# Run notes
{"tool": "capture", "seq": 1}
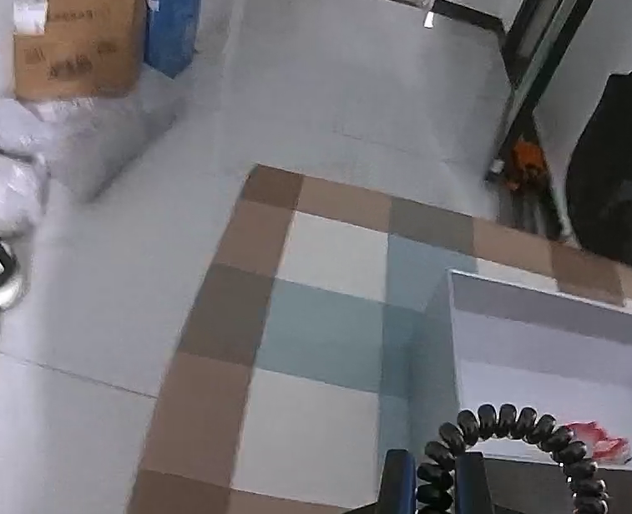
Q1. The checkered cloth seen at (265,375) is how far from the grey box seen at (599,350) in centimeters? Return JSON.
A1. {"result_cm": 18.7}

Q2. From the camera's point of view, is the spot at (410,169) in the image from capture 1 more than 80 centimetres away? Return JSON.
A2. {"result": true}

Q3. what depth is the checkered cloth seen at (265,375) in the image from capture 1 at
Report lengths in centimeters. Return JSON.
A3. {"result_cm": 24.5}

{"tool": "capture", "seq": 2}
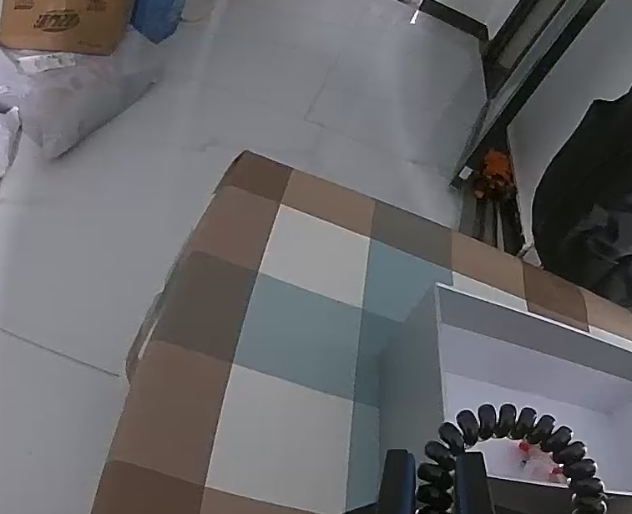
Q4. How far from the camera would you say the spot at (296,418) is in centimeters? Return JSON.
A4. {"result_cm": 23.3}

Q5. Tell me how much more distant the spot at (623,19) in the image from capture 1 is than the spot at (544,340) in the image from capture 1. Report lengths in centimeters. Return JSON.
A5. {"result_cm": 66.7}

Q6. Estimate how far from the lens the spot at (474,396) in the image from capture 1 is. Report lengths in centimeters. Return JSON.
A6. {"result_cm": 25.4}

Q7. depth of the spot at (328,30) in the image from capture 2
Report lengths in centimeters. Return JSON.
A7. {"result_cm": 167.7}

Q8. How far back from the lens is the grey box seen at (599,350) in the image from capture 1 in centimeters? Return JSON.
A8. {"result_cm": 25.9}

